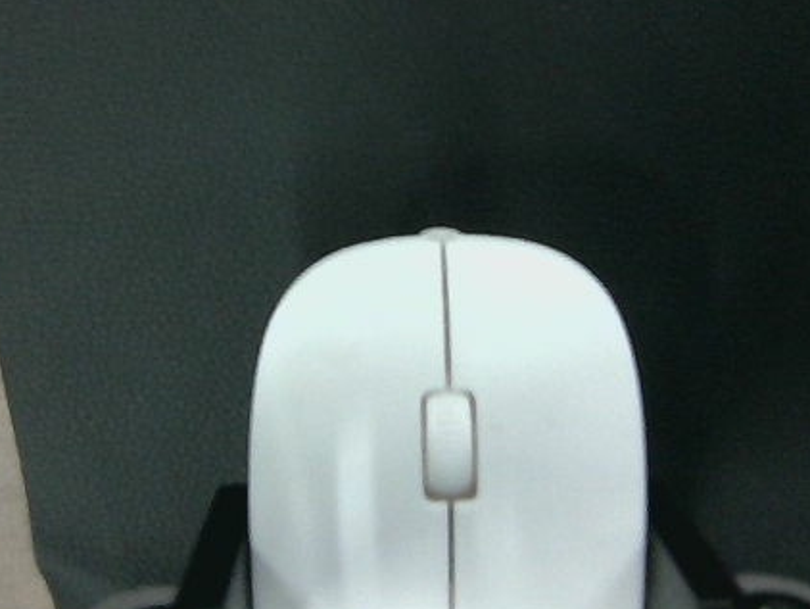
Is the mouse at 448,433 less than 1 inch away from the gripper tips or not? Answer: no
